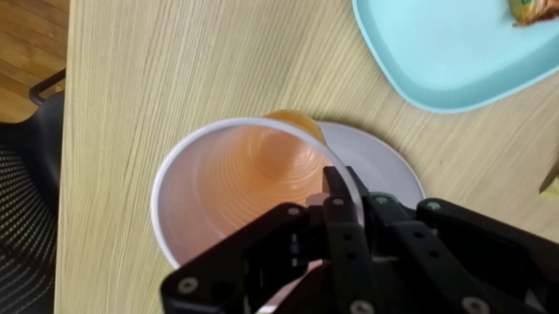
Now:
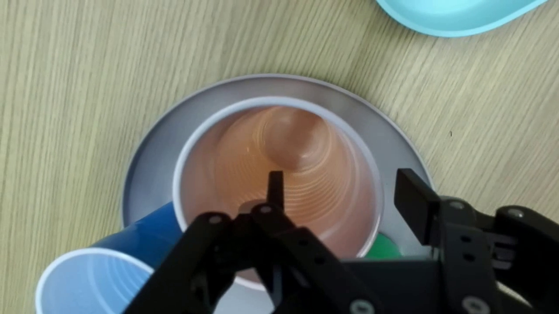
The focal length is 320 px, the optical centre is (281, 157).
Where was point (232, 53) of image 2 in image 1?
[296, 104]
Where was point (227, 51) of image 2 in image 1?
[293, 103]
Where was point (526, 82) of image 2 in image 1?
[495, 133]
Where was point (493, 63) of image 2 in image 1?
[473, 120]
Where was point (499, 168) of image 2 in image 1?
[473, 186]
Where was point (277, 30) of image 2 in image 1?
[327, 91]
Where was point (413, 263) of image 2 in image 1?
on the gripper
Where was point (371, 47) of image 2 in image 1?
[390, 106]
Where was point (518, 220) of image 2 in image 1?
on the gripper
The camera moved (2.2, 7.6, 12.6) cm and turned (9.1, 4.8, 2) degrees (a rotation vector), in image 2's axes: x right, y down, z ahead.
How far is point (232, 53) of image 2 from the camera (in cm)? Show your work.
Same point in image 1: (296, 104)
Lens distortion: small
Without the rotation = (296, 104) rotated by (-9.1, -4.8, -2) degrees = (268, 155)
Shift in y = 155 − 53 = 102 px
Pixels from centre = 155 − 157 = -2 px
Depth = (focal length × move down − pixels from centre × move ahead) ÷ shift = (320 × 7.6 − (-2) × 12.6) ÷ 102 = (2432 − (-25.2)) ÷ 102 = 2457.2 ÷ 102 = 24.1 cm
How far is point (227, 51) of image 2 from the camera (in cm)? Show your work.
Same point in image 1: (293, 103)
Lens distortion: small
Without the rotation = (293, 103) rotated by (-9.1, -4.8, -2) degrees = (265, 154)
Shift in y = 154 − 51 = 103 px
Pixels from centre = 154 − 157 = -3 px
Depth = (focal length × move down − pixels from centre × move ahead) ÷ shift = (320 × 7.6 − (-3) × 12.6) ÷ 103 = (2432 − (-37.8)) ÷ 103 = 2469.8 ÷ 103 = 24.0 cm
